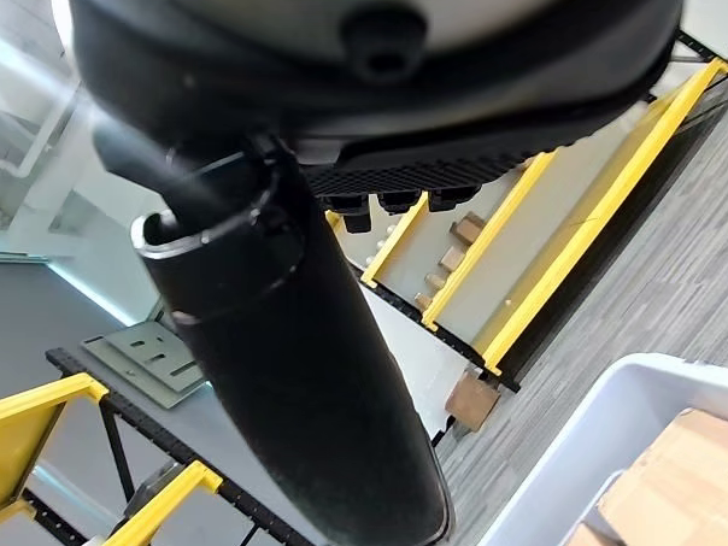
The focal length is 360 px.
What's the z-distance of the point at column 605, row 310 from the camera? 1.501 m.
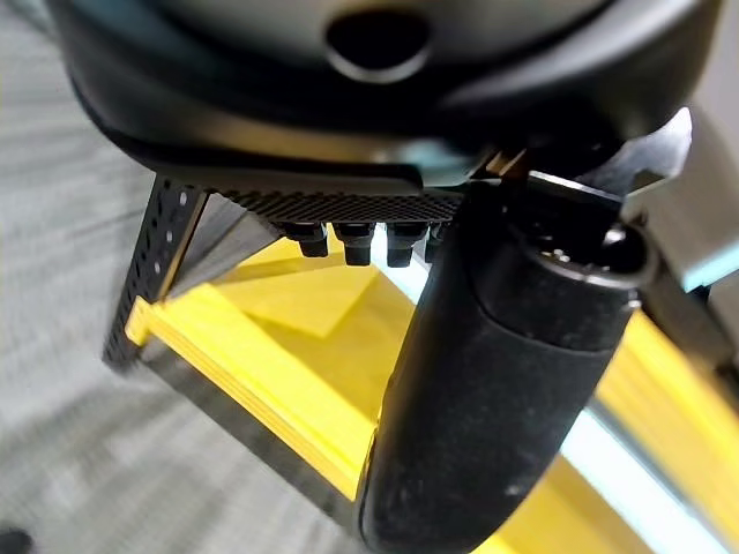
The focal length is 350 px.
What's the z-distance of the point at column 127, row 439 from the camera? 0.510 m.
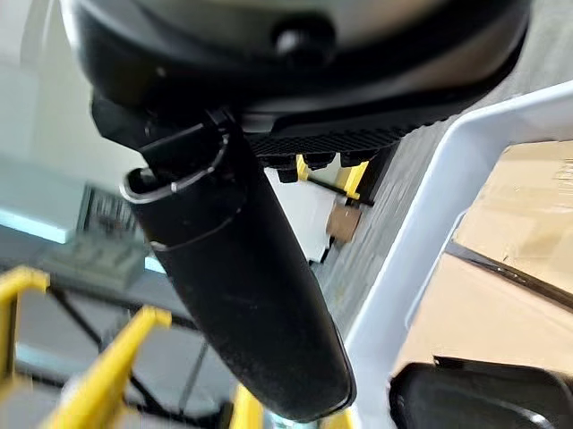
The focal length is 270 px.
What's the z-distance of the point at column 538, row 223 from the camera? 0.349 m.
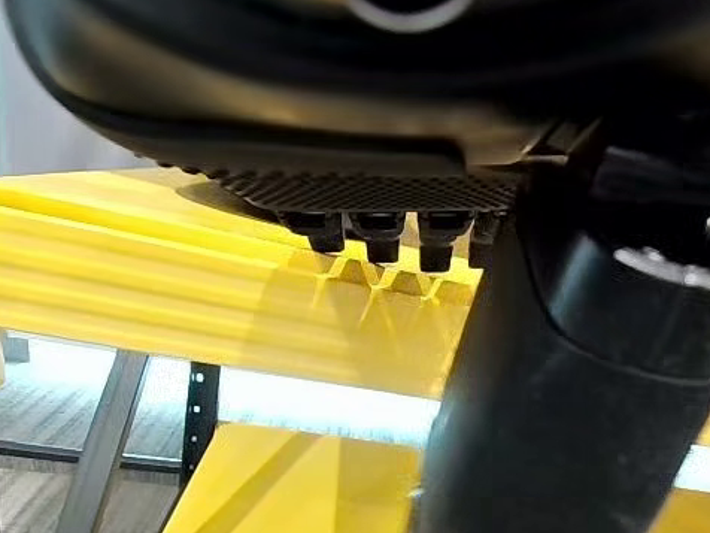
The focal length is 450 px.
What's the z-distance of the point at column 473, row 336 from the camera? 0.073 m.
